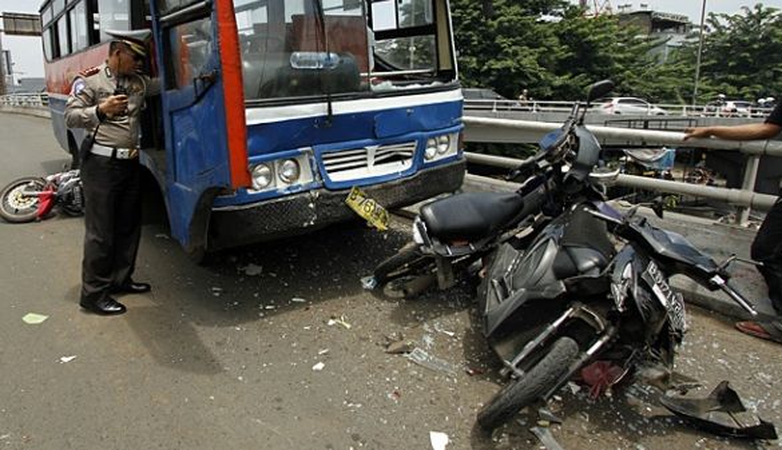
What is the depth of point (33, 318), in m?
3.900
